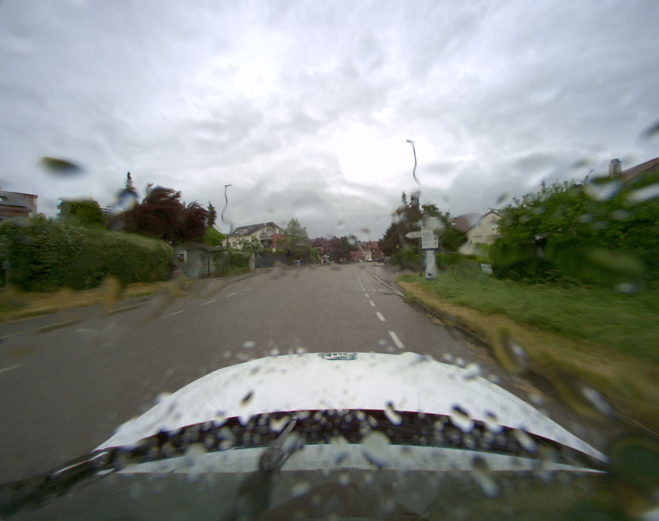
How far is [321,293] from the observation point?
458 inches

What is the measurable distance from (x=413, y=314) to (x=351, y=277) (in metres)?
15.3

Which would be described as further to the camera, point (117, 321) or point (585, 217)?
point (585, 217)

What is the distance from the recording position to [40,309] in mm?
7285

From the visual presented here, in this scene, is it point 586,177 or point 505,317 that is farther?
point 586,177

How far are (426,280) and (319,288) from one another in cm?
596

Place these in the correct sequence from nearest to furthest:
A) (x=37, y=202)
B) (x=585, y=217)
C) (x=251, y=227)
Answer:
(x=585, y=217) < (x=37, y=202) < (x=251, y=227)

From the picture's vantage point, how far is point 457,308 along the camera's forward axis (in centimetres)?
622

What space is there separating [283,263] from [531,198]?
122 ft

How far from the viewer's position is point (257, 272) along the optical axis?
28856 mm

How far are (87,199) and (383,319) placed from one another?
41339mm

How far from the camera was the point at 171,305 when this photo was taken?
8538mm

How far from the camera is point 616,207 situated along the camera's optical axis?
23.9 feet

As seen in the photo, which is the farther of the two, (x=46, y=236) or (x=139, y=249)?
(x=139, y=249)

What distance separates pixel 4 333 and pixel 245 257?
23.8 meters

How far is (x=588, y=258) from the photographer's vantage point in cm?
744

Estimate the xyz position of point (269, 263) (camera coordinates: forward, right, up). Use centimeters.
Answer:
(3671, -958, -64)

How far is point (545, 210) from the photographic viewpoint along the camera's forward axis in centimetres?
885

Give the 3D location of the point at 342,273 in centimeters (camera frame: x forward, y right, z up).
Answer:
(2763, 98, -164)

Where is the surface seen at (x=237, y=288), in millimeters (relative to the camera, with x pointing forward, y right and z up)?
(14016, -5513, -1651)

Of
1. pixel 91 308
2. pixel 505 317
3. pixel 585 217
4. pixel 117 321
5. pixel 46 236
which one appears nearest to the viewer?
pixel 505 317

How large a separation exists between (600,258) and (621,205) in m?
1.64

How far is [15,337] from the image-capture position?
4.83 m
